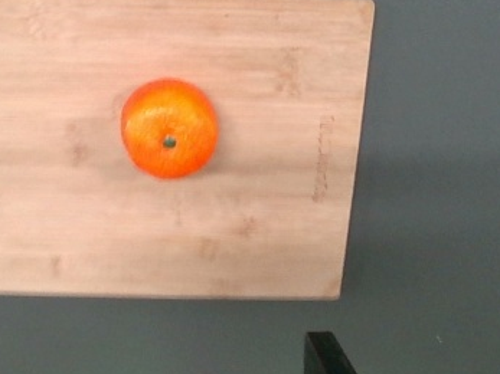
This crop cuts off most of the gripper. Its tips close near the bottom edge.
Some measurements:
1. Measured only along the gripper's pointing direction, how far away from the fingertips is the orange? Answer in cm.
20.6 centimetres
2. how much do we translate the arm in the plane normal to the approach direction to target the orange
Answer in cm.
Right by 0.5 centimetres and up by 6.4 centimetres
